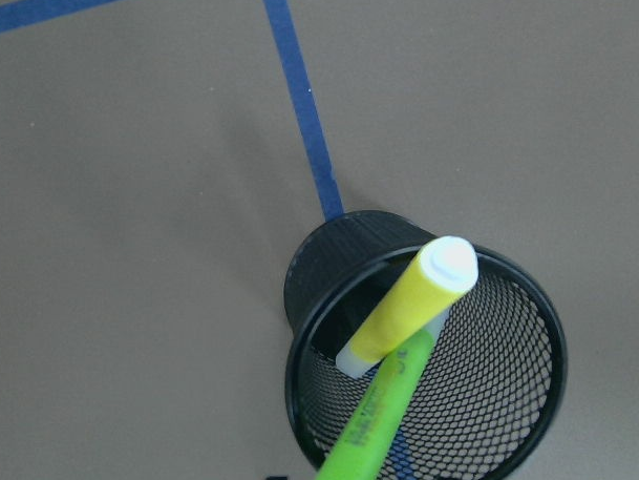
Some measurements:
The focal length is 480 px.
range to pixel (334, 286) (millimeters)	154
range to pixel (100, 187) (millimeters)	219
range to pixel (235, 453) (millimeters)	253
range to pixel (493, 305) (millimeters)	193
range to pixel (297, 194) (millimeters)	230
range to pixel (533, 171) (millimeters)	241
